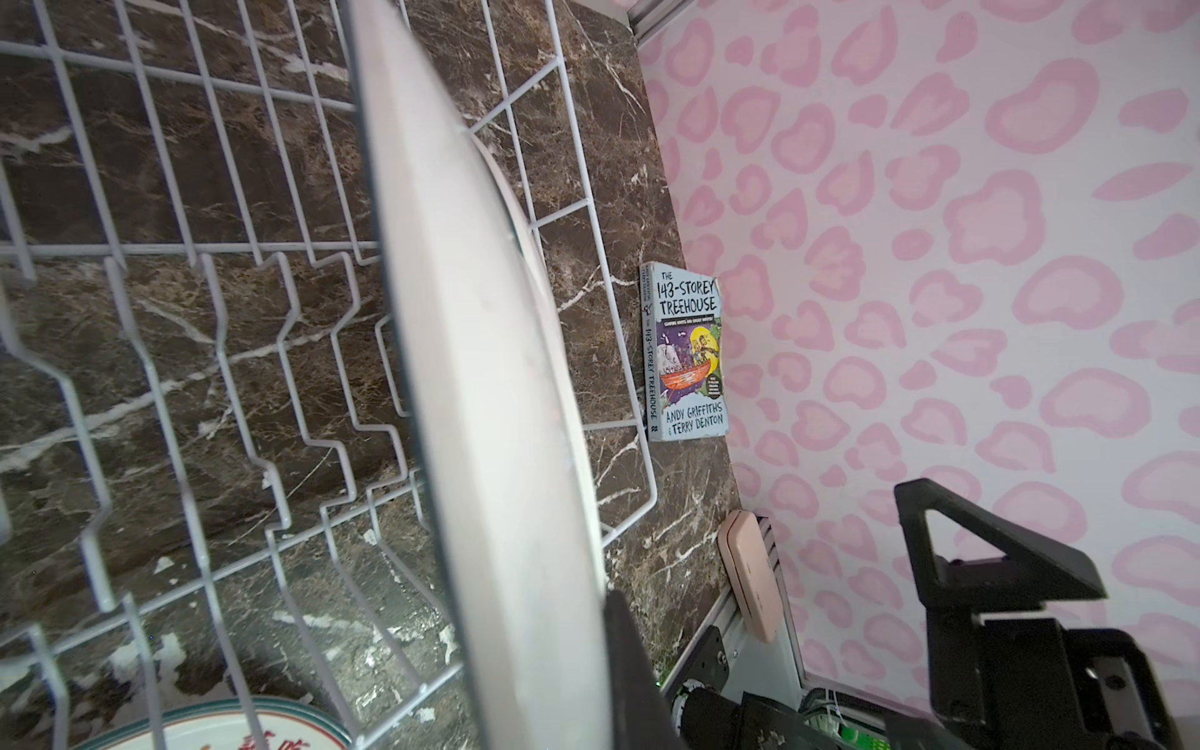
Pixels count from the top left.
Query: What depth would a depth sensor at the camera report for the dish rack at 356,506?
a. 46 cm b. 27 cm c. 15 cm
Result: b
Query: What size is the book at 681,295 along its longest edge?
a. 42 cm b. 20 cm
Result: b
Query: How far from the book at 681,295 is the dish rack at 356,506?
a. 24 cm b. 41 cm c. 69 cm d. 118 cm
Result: b
